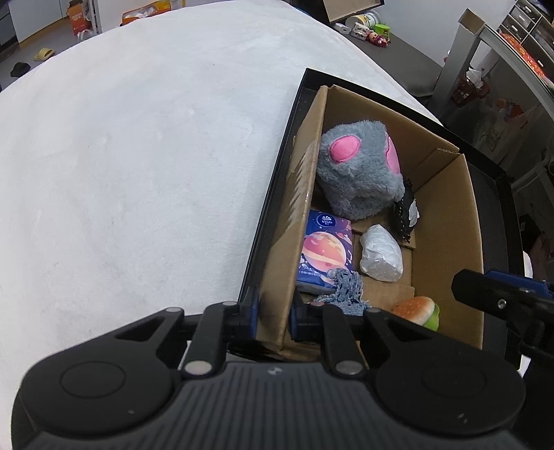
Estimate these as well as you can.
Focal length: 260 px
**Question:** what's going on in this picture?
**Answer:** a black gripper is reaching over a white table next to an open box holding a grey plush, a blue and pink pack and some other small items.

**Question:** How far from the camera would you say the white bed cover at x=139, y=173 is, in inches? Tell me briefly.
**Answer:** Looks like 8.9 inches.

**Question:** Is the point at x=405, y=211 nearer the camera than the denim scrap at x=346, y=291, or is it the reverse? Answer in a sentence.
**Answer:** The denim scrap is closer to the camera.

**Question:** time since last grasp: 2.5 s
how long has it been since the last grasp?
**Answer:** it's been 2.5 s since the last grasp.

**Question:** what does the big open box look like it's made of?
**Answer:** brown cardboard

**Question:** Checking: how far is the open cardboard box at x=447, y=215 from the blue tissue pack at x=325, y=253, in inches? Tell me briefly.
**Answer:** Just about 5.0 inches.

